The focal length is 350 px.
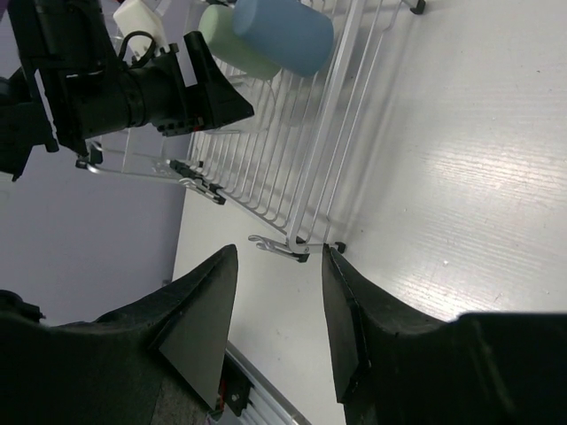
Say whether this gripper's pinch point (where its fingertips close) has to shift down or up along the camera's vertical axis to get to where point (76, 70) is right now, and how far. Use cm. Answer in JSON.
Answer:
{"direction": "up", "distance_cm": 13.7}

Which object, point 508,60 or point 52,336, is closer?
point 52,336

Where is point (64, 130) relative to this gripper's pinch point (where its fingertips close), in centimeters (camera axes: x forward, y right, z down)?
(15.3, -19.3, -8.9)

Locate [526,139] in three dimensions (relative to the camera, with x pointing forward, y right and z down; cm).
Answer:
(30.3, 20.8, -6.3)

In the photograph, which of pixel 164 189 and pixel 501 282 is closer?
pixel 501 282

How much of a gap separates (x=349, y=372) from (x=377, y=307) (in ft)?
0.052

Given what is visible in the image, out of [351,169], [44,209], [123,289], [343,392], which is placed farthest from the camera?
[123,289]

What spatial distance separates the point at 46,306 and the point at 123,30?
61.6cm

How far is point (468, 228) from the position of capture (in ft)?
1.103

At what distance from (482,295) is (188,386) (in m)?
0.319

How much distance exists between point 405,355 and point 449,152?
1.148ft

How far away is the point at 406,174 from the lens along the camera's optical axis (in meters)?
0.389

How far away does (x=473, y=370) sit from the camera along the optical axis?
1.27 inches

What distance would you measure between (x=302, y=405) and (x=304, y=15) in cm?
50.8

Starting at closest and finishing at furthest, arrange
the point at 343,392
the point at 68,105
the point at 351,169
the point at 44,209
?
the point at 343,392 < the point at 68,105 < the point at 351,169 < the point at 44,209

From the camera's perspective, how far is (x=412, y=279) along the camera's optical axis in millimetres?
377

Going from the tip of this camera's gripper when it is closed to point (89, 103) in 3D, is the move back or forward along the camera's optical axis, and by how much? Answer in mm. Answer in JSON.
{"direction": "forward", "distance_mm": 157}

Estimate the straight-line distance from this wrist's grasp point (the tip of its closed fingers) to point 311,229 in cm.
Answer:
34.5

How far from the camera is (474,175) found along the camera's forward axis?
335 mm

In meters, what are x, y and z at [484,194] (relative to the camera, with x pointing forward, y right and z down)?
(0.327, 0.183, -0.016)

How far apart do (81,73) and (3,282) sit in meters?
0.568

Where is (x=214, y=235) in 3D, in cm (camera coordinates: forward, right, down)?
(69.8, -15.2, 5.1)

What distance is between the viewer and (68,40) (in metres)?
0.278

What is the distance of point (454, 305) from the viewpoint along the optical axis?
1.119 ft

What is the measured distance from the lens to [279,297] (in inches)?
21.26

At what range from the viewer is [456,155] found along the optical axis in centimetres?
34.8

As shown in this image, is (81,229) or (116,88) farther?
(81,229)
